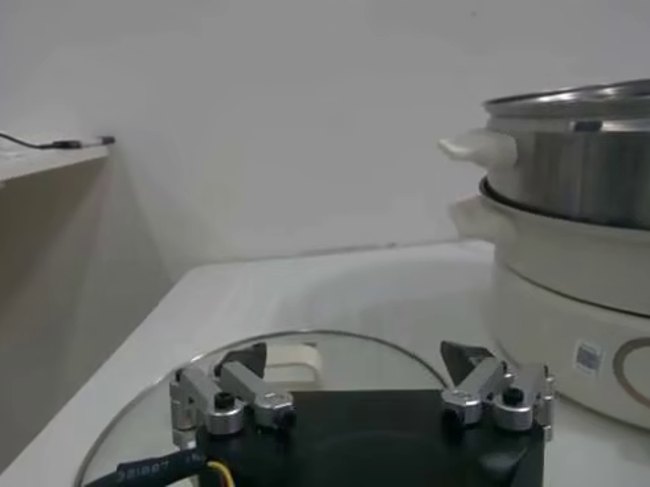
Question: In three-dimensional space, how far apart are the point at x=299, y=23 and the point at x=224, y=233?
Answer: 335 mm

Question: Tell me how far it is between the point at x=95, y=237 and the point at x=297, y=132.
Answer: 382 mm

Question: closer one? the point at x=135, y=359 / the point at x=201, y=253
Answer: The point at x=135, y=359

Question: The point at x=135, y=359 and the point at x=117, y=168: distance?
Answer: 352 mm

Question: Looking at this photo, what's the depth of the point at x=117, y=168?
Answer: 691 mm

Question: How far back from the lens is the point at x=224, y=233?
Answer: 712 mm

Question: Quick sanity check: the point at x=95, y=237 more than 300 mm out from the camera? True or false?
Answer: True

